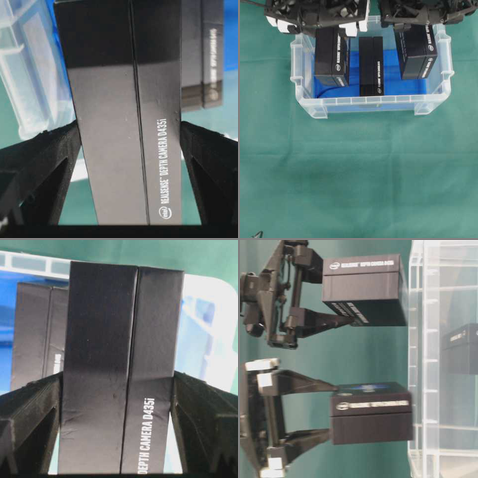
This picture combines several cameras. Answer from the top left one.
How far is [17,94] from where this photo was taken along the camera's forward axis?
0.26 meters

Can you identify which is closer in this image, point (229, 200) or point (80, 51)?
point (229, 200)

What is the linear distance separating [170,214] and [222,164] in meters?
0.09

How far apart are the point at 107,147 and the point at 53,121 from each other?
145 mm

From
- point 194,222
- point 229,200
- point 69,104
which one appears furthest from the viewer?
point 194,222

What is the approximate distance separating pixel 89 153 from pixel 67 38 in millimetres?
59

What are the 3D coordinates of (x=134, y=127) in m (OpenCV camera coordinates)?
(0.008, 0.004, 0.156)

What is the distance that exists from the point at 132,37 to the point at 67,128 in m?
0.05

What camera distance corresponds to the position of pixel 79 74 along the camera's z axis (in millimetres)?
143

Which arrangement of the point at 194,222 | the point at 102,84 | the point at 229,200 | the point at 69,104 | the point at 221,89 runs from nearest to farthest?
the point at 229,200
the point at 102,84
the point at 221,89
the point at 69,104
the point at 194,222

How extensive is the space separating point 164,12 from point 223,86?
28.9cm

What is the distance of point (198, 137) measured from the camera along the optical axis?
129 millimetres

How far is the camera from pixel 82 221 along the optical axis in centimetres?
54.4

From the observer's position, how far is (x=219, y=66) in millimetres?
314

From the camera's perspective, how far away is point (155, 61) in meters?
0.14

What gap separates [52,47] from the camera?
0.34 m

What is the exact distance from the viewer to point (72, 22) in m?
0.13

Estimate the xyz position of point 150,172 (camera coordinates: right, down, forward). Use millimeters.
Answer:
(17, 29, 168)

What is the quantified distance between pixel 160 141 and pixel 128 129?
1.8 cm

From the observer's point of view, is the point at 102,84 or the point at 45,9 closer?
the point at 102,84

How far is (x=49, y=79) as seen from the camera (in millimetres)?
312

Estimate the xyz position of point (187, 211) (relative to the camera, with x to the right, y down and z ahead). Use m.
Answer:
(0.119, 0.162, 0.550)
